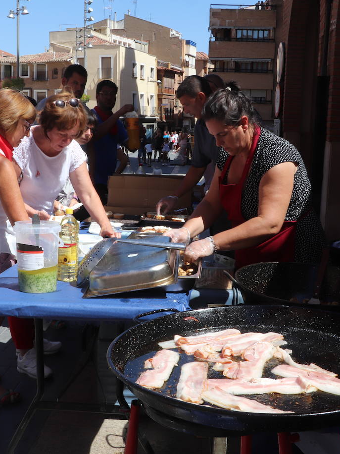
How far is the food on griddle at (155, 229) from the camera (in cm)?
370.9
